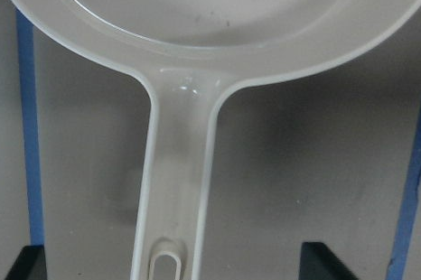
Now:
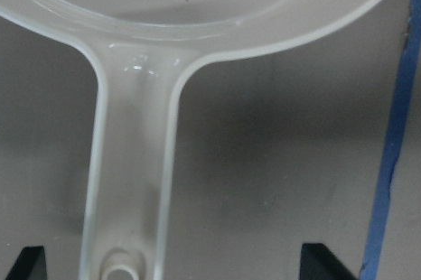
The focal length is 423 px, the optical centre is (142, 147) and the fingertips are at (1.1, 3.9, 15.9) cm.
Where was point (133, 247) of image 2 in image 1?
[177, 237]
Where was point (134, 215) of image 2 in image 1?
[178, 210]
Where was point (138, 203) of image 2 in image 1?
[182, 200]
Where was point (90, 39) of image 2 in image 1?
[144, 64]
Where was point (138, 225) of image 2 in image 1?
[182, 218]
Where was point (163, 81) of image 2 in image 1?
[205, 99]
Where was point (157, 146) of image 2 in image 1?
[198, 154]
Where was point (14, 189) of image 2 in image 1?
[77, 185]
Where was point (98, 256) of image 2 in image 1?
[148, 244]
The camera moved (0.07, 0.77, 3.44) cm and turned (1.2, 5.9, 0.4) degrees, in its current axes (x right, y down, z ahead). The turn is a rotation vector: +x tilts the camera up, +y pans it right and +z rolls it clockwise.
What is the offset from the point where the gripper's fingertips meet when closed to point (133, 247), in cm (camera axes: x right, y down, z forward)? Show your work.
In image 1: (177, 237)
Lens distortion: small
With the camera's turn undone = (177, 237) rotated by (-1.2, -5.9, -0.4) degrees = (134, 246)
Disparity in x = 134 - 133 = 1 px, too small to triangulate
Depth by eye: about 16.6 cm
Right of the camera = (x - centre x) * depth / focal length = (133 - 142) * 16.6 / 423 = -0.4 cm
Down from the camera = (y - centre y) * depth / focal length = (247 - 147) * 16.6 / 423 = 3.9 cm
From the fingertips = (right, down, depth) - fingertips = (-0.4, 3.9, 16.6) - (1.1, 3.9, 15.9) = (-1.5, 0.0, 0.7) cm
Would the fingertips close on that exact spot? maybe
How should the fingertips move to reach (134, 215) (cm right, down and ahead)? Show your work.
In image 1: (178, 210)
Lens distortion: small
With the camera's turn undone = (178, 210) rotated by (-1.2, -5.9, -0.4) degrees = (135, 219)
Disparity in y = 219 - 215 = 4 px, too small to triangulate
Depth by eye: about 16.7 cm
Right of the camera = (x - centre x) * depth / focal length = (134 - 142) * 16.7 / 423 = -0.3 cm
Down from the camera = (y - centre y) * depth / focal length = (215 - 147) * 16.7 / 423 = 2.7 cm
From the fingertips = (right, down, depth) - fingertips = (-0.3, 2.7, 16.7) - (1.1, 3.9, 15.9) = (-1.4, -1.2, 0.8) cm
Would the fingertips close on that exact spot? maybe
